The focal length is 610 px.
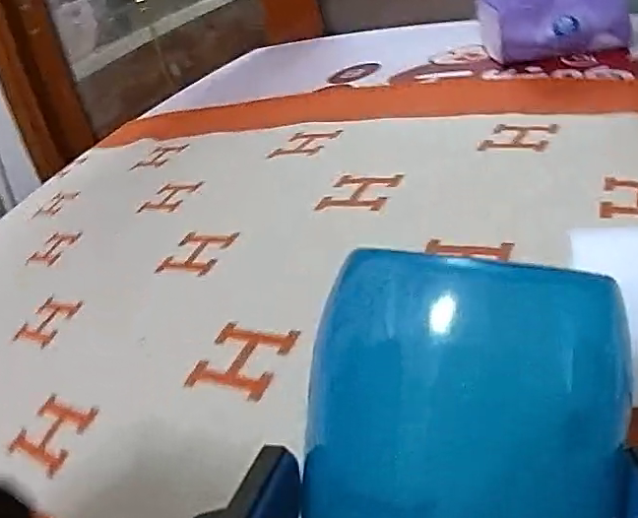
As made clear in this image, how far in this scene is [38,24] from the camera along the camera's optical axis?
117.3cm

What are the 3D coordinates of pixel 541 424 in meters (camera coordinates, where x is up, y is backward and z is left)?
(-0.028, -0.092, -0.036)

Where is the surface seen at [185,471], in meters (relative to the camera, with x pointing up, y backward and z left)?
(-0.082, -0.226, 0.056)

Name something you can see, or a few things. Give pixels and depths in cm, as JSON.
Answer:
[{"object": "translucent blue plastic cup", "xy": [460, 468], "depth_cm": 9.3}]

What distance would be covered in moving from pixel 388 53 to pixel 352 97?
0.150 meters

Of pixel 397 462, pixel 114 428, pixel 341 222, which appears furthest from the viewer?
pixel 341 222

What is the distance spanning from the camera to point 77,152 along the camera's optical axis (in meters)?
1.351

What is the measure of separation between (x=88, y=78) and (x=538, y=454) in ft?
4.423

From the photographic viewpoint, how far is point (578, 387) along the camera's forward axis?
9.4 centimetres

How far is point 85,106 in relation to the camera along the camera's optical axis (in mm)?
1297

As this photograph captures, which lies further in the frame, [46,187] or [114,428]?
[46,187]

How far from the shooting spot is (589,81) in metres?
0.442

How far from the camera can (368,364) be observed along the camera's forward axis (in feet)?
0.345

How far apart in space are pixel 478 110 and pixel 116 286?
28.9 centimetres

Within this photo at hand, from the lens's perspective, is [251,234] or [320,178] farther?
[320,178]

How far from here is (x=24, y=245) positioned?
1.635 feet

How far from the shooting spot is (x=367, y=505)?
0.101m

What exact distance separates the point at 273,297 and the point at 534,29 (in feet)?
1.216
